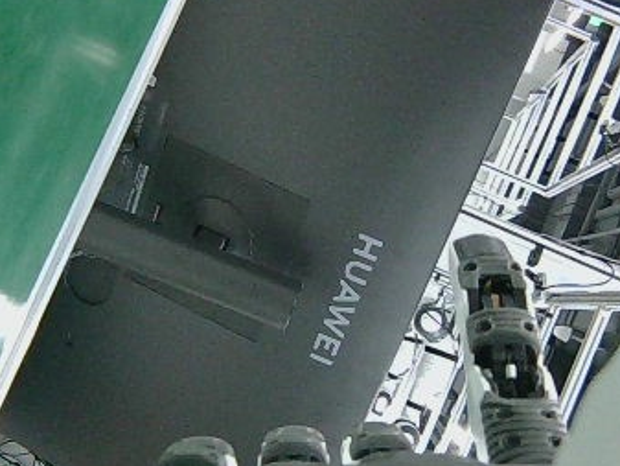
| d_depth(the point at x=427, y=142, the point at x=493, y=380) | 402 mm. |
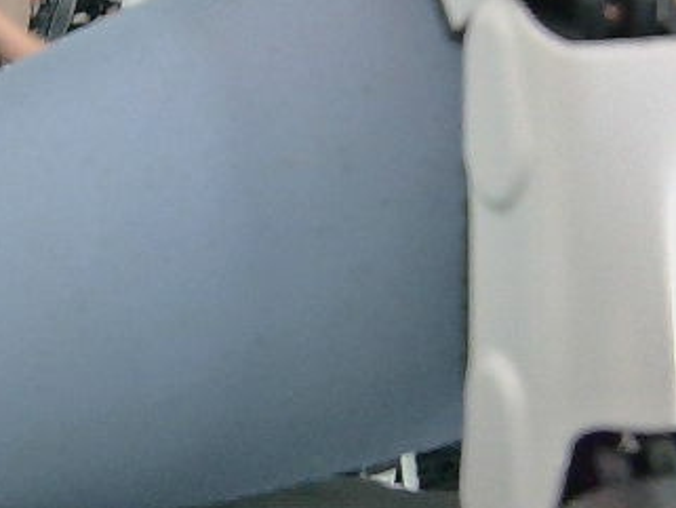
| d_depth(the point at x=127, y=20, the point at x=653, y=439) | 32 mm. |
